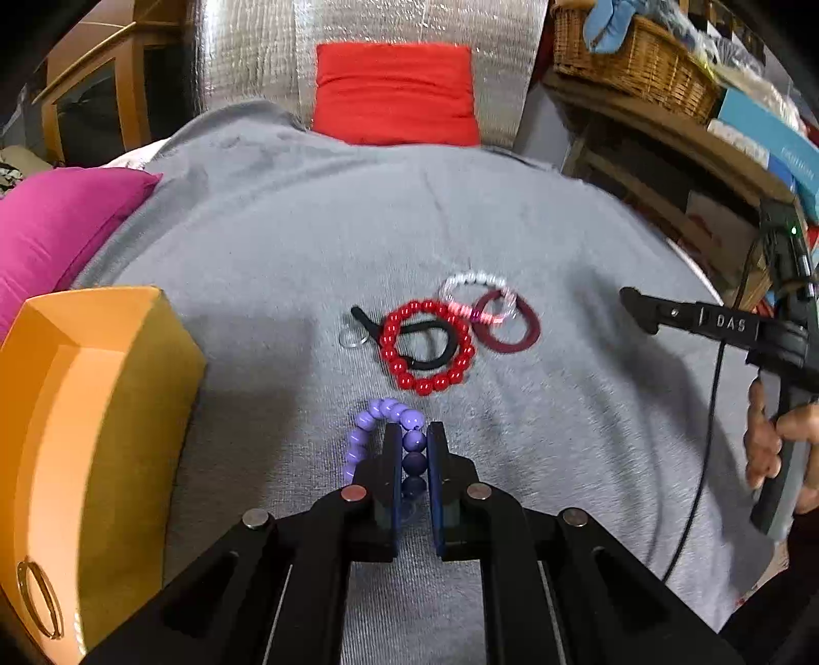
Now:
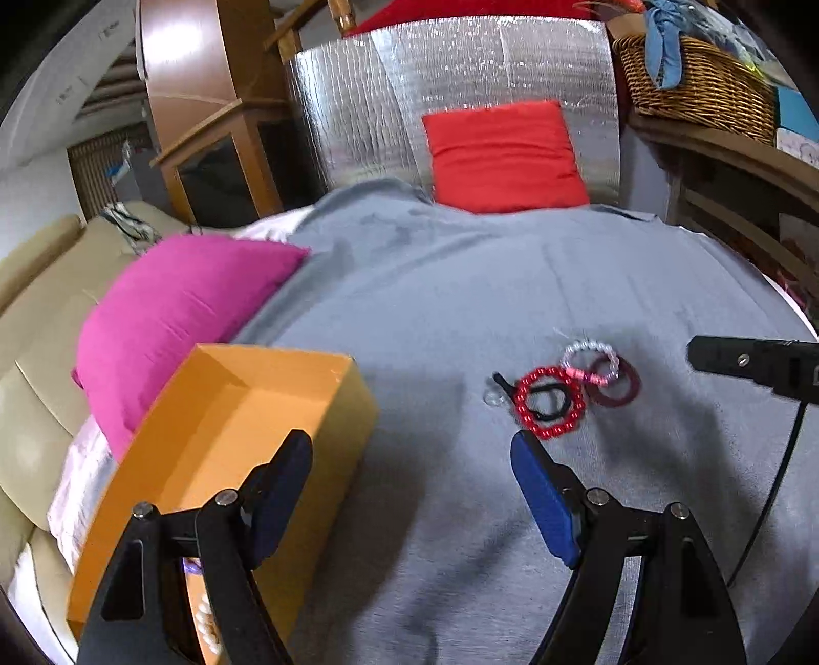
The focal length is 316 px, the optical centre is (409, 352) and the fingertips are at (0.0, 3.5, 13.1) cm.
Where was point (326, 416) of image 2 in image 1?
[123, 371]
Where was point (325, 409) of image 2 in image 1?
[122, 362]
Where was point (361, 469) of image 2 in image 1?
[190, 438]
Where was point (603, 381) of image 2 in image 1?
[496, 321]
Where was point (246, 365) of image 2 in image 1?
[69, 317]
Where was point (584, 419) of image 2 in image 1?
[474, 367]
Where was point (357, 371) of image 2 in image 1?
[169, 307]
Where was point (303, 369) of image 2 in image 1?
[110, 312]
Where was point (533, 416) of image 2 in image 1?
[406, 363]
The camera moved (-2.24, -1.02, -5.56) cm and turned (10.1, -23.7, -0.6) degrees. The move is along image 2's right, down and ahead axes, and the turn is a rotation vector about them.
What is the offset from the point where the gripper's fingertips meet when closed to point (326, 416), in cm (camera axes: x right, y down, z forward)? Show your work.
In image 1: (123, 371)
Lens distortion: too large to triangulate
Estimated depth ~ 17.9 cm
Right of the camera ~ -4.9 cm
Down from the camera ~ 3.8 cm
Offset = (right, down, depth) - fingertips = (-4.9, 3.8, 17.9) - (0.0, 3.5, 13.1) = (-4.9, 0.3, 4.8) cm
If I closed now, would that point be between the fingertips? no
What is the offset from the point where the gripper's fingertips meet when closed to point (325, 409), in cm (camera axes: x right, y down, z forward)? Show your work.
In image 1: (122, 362)
Lens distortion: too large to triangulate
Estimated depth ~ 17.8 cm
Right of the camera ~ -4.9 cm
Down from the camera ~ 3.4 cm
Offset = (right, down, depth) - fingertips = (-4.9, 3.4, 17.8) - (0.0, 3.5, 13.1) = (-4.9, -0.1, 4.7) cm
If I closed now, would that point be between the fingertips? no
